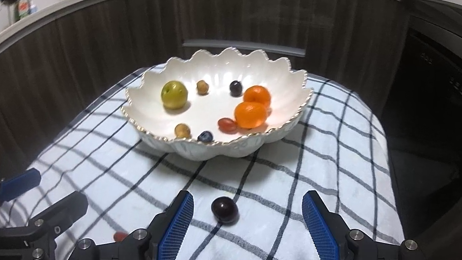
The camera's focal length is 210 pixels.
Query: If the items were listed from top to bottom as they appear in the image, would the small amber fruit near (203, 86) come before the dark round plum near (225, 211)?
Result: yes
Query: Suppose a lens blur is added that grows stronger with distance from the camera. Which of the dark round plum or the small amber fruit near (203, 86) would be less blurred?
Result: the dark round plum
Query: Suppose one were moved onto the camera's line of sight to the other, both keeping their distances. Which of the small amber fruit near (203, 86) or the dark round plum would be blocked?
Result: the small amber fruit
